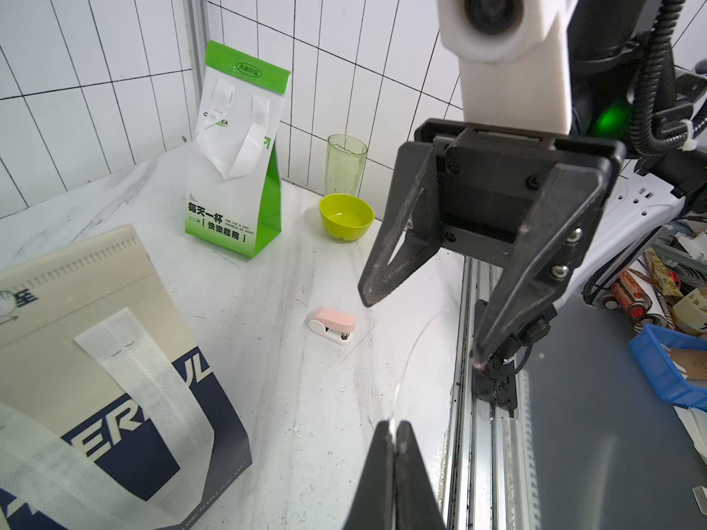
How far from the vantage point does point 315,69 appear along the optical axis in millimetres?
645

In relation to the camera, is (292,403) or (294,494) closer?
(294,494)

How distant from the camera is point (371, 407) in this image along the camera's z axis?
0.389 meters

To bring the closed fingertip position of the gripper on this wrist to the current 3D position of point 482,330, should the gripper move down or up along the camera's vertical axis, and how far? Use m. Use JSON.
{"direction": "up", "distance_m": 0.027}

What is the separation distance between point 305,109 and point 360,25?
0.201 m

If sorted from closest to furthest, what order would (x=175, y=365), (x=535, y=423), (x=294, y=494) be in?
(x=175, y=365) → (x=294, y=494) → (x=535, y=423)

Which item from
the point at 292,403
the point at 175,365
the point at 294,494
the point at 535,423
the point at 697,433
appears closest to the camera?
the point at 175,365

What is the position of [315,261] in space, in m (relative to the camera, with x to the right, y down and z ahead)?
(-0.065, -0.005, 0.559)

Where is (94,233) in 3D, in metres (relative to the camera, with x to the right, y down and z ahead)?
(-0.390, -0.045, 0.506)

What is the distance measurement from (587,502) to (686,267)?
3.112 ft

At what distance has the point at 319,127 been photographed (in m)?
0.713

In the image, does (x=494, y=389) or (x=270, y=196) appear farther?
(x=270, y=196)

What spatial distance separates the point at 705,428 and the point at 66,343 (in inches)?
33.72

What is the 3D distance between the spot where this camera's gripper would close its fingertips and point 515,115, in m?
0.139

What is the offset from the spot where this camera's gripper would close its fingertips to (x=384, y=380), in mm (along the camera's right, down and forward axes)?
(35, 103, 325)

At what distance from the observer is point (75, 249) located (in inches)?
5.91

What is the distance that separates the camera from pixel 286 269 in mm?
530

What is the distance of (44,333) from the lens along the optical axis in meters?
0.154

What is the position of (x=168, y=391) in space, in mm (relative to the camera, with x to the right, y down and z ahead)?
(-116, 76, 206)

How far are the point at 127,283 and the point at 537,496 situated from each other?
1.549ft

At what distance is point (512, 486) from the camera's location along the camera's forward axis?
13.82 inches

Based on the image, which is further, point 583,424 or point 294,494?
point 583,424

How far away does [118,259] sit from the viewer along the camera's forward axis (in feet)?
0.540

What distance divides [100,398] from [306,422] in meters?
0.228

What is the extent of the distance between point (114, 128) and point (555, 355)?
35.70 inches

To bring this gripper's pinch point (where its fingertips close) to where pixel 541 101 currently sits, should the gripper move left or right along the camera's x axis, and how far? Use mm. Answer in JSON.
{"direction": "right", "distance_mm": 69}

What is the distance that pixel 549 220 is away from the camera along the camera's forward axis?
0.356ft
